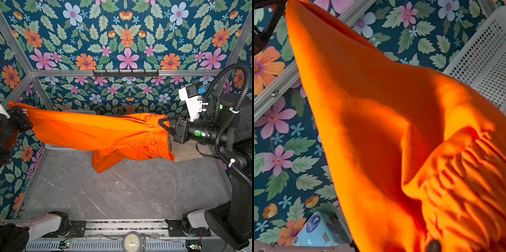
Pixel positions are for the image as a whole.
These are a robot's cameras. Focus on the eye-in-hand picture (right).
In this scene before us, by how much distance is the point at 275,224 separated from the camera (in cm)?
95.0

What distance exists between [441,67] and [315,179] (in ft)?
1.647

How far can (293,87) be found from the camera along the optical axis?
2.734 feet

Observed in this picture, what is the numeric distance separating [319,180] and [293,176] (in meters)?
0.075

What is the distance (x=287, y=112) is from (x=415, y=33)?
418 millimetres

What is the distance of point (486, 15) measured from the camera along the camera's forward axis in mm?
987

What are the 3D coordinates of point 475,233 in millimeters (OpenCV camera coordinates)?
(28, 28, 86)

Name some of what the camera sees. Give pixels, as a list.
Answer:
- bunchy waistband (470, 194)

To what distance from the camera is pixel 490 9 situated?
3.168 feet

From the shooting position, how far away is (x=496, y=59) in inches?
35.03

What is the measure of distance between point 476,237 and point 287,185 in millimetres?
885

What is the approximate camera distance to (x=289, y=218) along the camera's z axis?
0.960m

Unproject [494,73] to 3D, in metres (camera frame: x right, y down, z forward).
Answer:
(0.353, -0.149, 0.868)

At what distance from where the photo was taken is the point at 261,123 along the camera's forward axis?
83.5cm

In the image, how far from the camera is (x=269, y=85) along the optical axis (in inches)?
31.67
